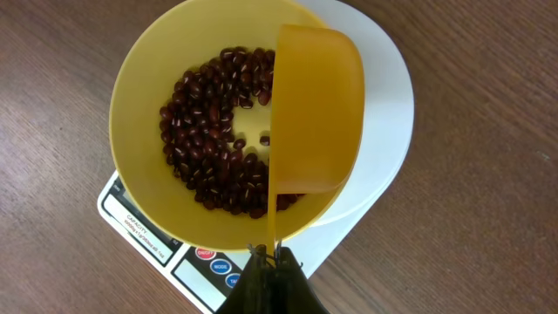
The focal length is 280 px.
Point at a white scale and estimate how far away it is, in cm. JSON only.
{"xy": [202, 271], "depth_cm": 19.7}
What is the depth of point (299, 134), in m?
0.097
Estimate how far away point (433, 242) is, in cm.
19.4
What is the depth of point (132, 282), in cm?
22.3
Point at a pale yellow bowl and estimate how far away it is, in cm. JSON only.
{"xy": [206, 25], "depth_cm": 14.7}
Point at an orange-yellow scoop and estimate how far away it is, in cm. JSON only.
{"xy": [318, 75], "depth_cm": 10.0}
